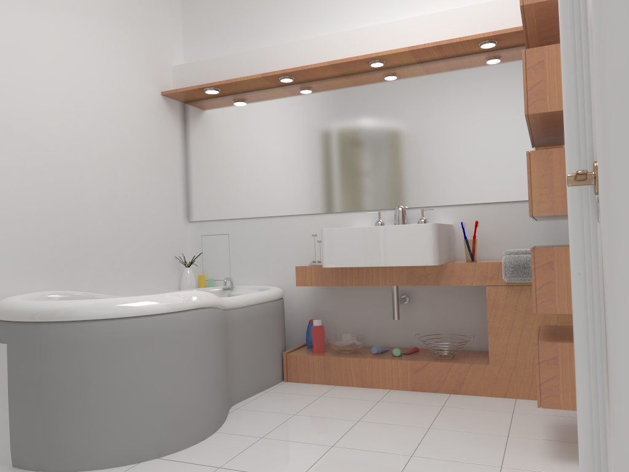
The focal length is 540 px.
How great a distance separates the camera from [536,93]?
2.02 meters

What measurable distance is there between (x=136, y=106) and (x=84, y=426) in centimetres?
219

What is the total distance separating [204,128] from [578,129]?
10.5 feet

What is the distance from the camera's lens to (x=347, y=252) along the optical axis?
2.98 meters

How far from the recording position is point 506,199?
3160 millimetres

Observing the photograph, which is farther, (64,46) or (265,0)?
(265,0)

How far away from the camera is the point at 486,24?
3.08 metres

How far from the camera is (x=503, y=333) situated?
2.84 m

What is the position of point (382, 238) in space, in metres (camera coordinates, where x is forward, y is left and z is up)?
(2.90, -0.36, -0.01)

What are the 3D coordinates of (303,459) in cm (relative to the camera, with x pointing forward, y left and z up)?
(213, 4, -87)

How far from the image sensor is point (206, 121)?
399cm

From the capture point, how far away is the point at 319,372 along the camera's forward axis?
10.7 feet

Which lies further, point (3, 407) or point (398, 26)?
point (398, 26)

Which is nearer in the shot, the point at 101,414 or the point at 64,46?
the point at 101,414

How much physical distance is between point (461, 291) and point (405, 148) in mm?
938

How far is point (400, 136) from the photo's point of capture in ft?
11.2

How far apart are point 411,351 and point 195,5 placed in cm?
292

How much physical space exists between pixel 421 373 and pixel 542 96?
164 cm

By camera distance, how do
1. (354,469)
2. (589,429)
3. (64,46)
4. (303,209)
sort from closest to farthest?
1. (589,429)
2. (354,469)
3. (64,46)
4. (303,209)

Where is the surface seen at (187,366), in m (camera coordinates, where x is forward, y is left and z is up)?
(2.31, 0.54, -0.55)

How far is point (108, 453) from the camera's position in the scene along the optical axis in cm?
212

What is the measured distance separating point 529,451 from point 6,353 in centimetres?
211

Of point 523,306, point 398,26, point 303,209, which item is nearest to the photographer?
point 523,306
